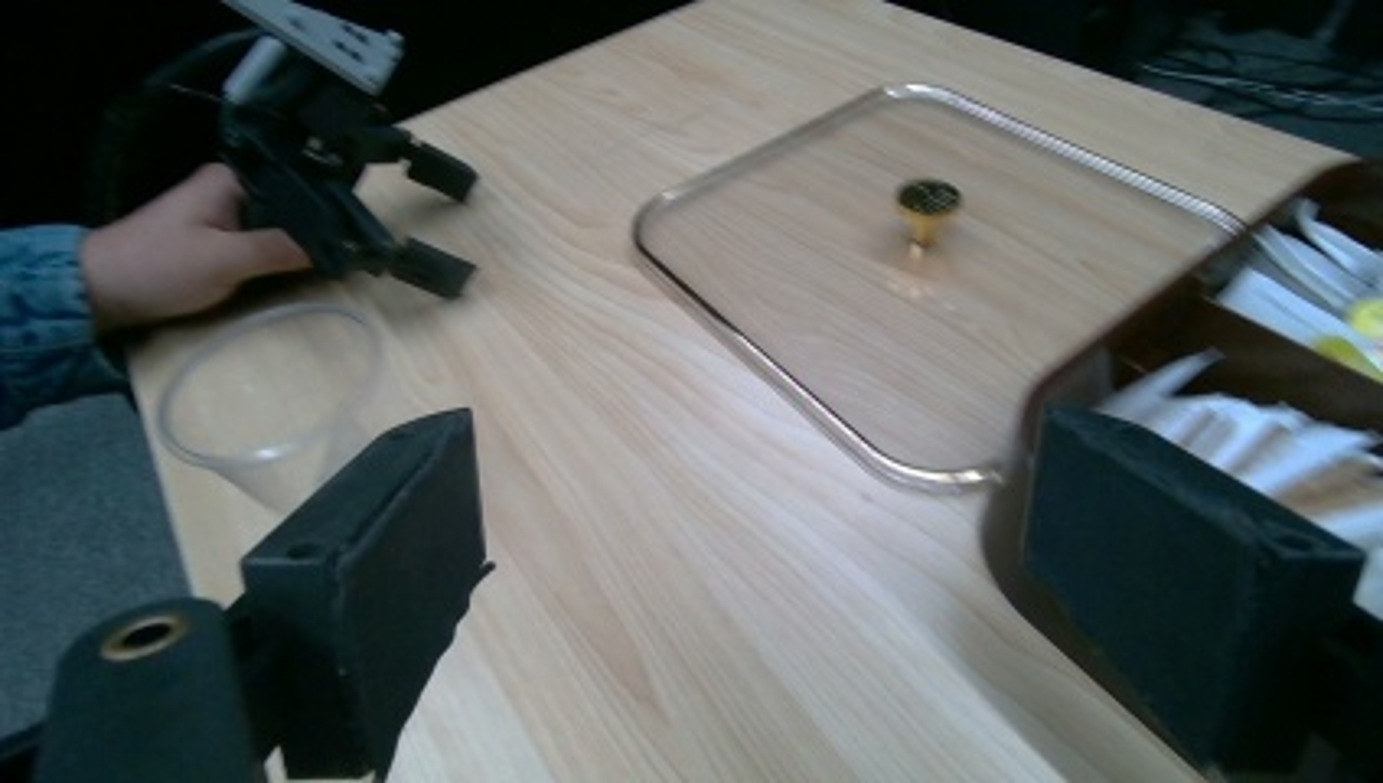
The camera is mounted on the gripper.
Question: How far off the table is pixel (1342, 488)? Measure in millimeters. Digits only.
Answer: 41

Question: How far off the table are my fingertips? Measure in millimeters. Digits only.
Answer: 157

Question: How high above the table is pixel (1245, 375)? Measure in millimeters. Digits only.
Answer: 36

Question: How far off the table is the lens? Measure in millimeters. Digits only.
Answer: 247

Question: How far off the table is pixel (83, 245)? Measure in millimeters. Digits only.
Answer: 60

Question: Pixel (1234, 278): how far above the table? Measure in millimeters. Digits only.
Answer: 48

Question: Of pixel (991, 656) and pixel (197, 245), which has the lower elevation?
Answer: pixel (991, 656)

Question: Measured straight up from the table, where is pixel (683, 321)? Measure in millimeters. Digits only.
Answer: 0

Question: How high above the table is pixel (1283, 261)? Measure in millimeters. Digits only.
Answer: 47

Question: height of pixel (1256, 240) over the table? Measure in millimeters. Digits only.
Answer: 54

